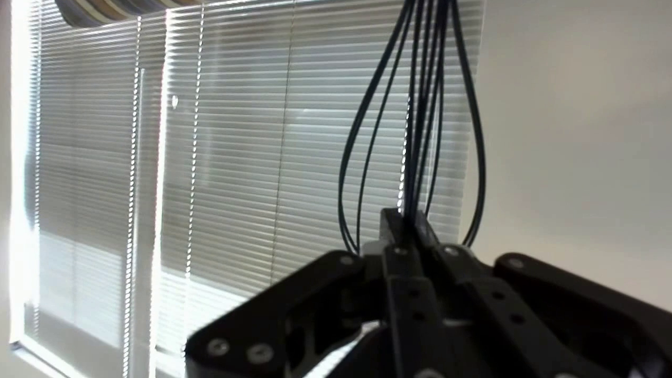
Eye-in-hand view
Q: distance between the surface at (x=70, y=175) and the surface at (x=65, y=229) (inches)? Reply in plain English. Straight-line distance, the surface at (x=70, y=175) to the surface at (x=65, y=229): 9.2 in.
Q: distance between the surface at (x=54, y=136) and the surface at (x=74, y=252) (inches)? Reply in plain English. Straight-line distance, the surface at (x=54, y=136) to the surface at (x=74, y=252): 19.7 in.
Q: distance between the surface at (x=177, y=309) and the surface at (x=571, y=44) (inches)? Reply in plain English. Straight-line distance, the surface at (x=177, y=309) to the surface at (x=571, y=44): 53.0 in.
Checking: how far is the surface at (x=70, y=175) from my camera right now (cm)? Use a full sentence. Measured from the camera, the surface at (x=70, y=175) is 159.4 cm away.
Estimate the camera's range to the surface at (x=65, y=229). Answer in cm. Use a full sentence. The surface at (x=65, y=229) has a depth from the camera of 162.6 cm.
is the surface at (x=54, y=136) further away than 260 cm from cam No.
